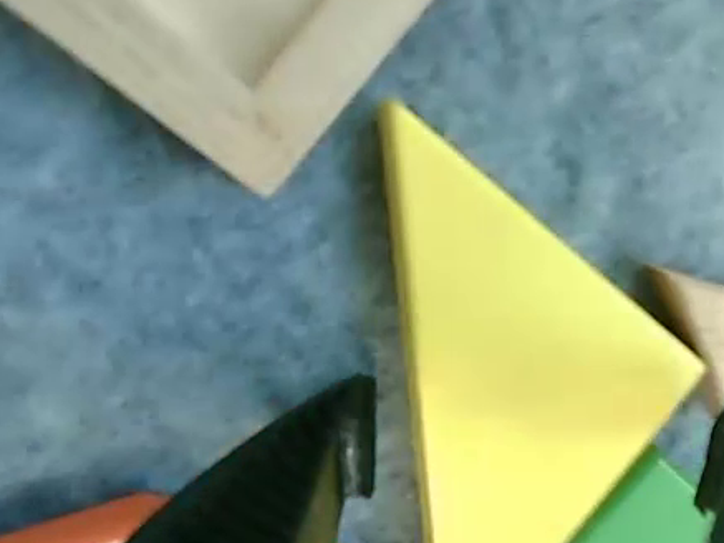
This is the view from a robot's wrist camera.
For this image, is the camera closer to the surface at (388, 283) or not, when compared with the surface at (158, 47)? (yes/no) Answer: no
For this image, is the camera closer to the surface at (396, 436) or not, when compared with the surface at (83, 169)? (yes/no) Answer: no
What's the range from the camera to the large flat yellow triangle @ (487, 295)? Answer: ~107 millimeters
The surface at (560, 269) — depth? Answer: ~108 millimeters
